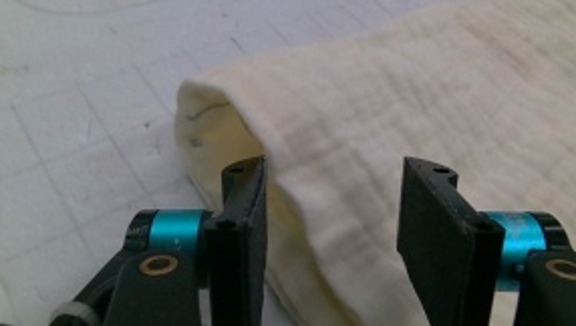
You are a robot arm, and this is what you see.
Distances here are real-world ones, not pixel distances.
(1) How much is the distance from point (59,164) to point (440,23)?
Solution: ~17.1 centimetres.
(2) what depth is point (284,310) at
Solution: ~10.8 centimetres.
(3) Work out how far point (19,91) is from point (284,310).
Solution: ~10.6 centimetres.
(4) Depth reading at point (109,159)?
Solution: ~12.8 centimetres.
